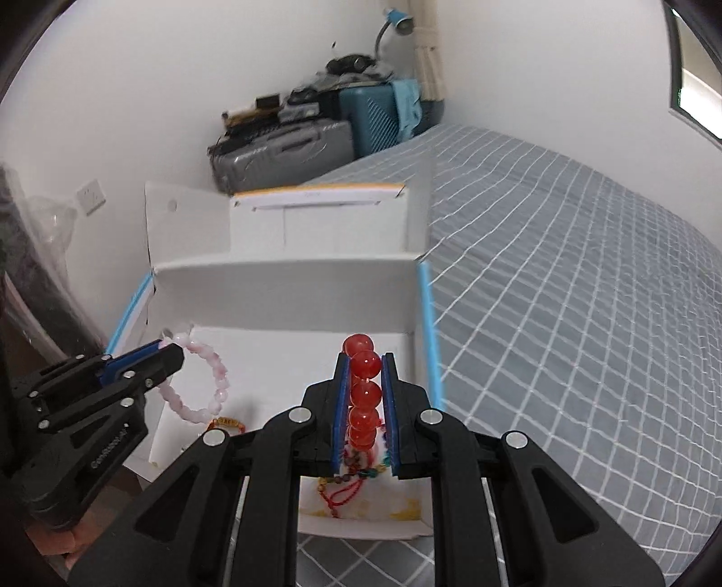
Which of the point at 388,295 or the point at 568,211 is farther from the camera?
the point at 568,211

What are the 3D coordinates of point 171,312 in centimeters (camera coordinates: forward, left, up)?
(31.8, 27.7, -2.5)

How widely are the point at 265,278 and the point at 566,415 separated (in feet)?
1.251

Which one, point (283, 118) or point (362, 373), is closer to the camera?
point (362, 373)

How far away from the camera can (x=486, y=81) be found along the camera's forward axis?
2.667 ft

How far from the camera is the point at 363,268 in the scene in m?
0.272

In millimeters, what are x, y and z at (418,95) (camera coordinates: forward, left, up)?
(904, -197, 802)

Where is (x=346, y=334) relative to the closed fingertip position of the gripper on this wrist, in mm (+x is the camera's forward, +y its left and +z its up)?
(221, 30, -14)

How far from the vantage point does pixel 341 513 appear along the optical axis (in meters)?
0.203

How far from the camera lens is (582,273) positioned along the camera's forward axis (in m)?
0.427

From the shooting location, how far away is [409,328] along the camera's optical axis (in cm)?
33.6

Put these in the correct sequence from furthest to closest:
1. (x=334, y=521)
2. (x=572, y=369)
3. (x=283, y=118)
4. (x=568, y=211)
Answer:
(x=283, y=118) > (x=568, y=211) > (x=572, y=369) > (x=334, y=521)

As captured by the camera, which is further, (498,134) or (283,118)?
(498,134)

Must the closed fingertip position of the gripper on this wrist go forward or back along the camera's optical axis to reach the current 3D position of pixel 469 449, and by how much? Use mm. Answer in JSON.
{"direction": "back", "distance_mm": 68}

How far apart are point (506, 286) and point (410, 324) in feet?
0.637

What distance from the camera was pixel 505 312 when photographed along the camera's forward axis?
0.367m

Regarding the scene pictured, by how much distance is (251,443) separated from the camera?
2.78 inches

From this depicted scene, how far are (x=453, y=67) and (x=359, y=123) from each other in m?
0.553

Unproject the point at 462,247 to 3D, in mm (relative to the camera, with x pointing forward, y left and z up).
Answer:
(488, -171, 86)

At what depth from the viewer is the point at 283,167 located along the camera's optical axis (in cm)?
72.5

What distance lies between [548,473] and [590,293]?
49.3 centimetres

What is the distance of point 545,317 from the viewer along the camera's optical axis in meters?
0.355

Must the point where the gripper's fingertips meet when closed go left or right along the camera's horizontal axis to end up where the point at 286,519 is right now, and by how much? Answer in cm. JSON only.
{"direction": "left", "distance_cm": 1.8}

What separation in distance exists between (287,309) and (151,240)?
0.697 feet

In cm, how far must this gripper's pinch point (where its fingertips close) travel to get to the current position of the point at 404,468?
6.7

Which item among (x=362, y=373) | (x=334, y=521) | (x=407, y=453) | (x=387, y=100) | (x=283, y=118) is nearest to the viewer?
(x=407, y=453)

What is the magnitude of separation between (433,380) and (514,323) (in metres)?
0.233
